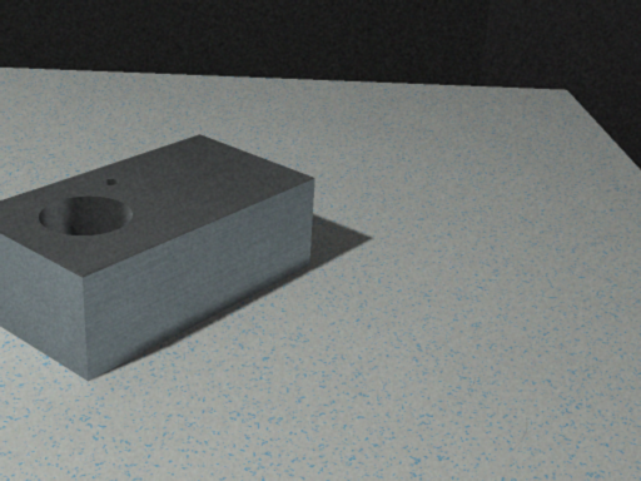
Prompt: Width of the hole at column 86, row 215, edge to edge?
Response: 0.030 m.

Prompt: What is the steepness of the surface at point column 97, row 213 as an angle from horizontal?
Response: 90 degrees.

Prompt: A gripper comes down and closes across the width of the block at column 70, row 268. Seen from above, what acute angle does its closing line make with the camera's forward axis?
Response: 51 degrees.

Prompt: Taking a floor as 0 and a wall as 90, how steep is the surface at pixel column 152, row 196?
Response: 0 degrees.

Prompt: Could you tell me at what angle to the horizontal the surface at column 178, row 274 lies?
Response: 90 degrees.

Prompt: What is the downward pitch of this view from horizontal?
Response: 27 degrees.

